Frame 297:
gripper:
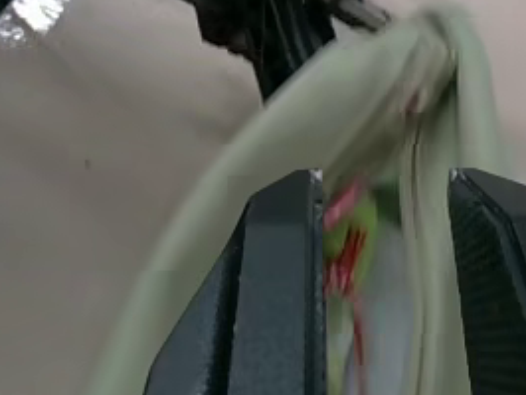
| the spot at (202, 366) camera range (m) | 0.07 |
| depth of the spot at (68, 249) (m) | 0.31 |
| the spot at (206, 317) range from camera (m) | 0.07 |
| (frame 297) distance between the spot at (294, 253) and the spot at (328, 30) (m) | 0.23 |
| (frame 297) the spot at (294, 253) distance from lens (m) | 0.08 |
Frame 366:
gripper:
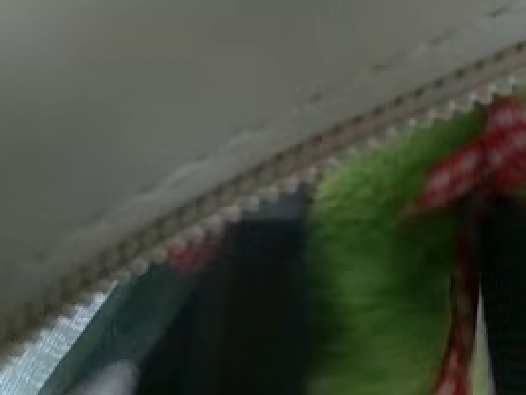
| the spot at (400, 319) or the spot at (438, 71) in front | spot at (438, 71) |
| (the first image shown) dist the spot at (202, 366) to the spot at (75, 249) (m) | 0.25 |
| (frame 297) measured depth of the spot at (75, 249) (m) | 0.31 |
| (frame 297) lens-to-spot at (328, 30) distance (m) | 0.30 |
